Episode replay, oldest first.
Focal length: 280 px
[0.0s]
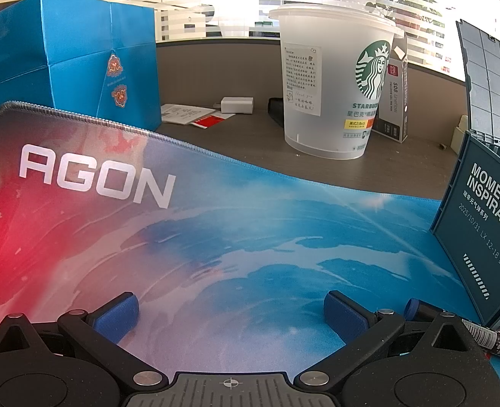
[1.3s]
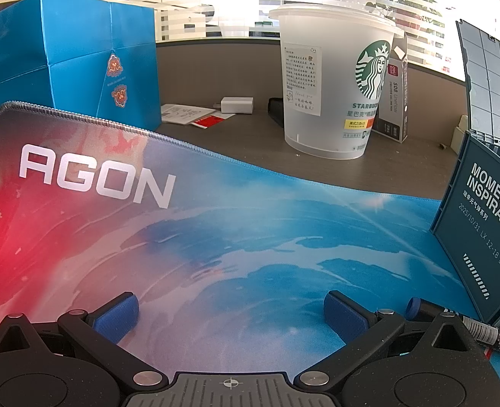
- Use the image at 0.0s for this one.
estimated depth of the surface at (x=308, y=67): 27.6 centimetres
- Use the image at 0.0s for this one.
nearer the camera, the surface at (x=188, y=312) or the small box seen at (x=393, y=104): the surface at (x=188, y=312)
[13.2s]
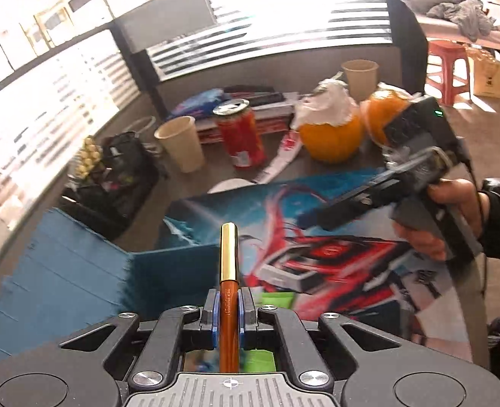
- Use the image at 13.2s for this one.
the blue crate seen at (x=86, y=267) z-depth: 22.6 centimetres
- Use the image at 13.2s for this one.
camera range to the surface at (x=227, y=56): 58.0 centimetres
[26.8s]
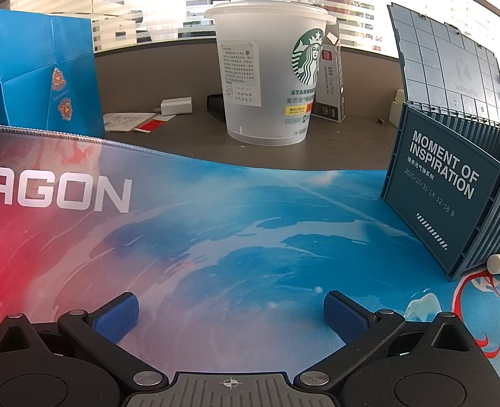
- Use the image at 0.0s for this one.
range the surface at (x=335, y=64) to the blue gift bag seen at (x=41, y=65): 26.6 centimetres
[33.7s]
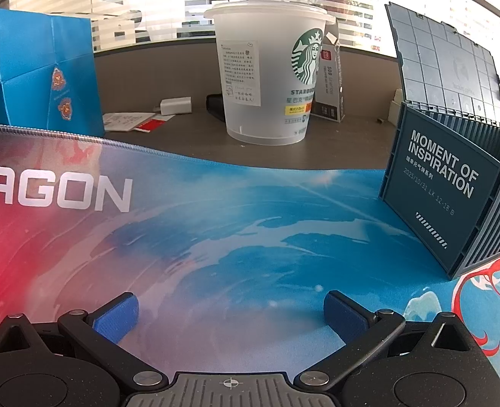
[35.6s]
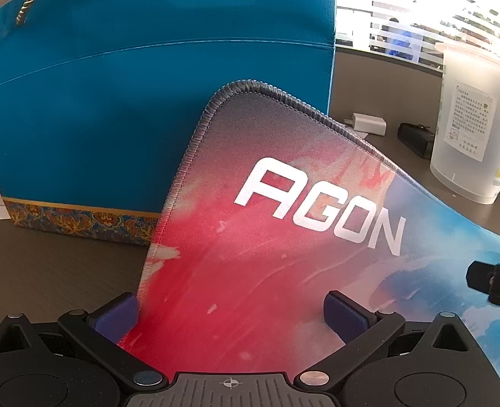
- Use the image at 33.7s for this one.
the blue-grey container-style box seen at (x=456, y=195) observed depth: 16.0 centimetres
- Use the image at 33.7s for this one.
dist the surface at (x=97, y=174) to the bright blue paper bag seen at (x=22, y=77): 10.8 centimetres
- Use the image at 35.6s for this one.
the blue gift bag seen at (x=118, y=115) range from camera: 13.3 centimetres
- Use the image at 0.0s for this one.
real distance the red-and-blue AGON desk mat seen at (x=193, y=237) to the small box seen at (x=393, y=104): 34.1 centimetres
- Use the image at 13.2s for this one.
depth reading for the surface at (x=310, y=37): 51.2 centimetres
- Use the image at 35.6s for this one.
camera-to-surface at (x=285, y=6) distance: 9.9 centimetres
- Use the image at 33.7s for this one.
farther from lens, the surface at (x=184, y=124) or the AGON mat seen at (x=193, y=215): the surface at (x=184, y=124)
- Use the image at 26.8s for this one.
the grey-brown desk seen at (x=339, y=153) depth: 33.7 centimetres
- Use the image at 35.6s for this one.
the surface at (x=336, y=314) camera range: 12.8 centimetres
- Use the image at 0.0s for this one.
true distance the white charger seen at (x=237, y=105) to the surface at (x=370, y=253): 34.3 centimetres
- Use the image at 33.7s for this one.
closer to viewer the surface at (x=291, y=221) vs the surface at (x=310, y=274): the surface at (x=310, y=274)
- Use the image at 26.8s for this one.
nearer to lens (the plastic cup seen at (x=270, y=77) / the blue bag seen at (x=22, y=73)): the blue bag
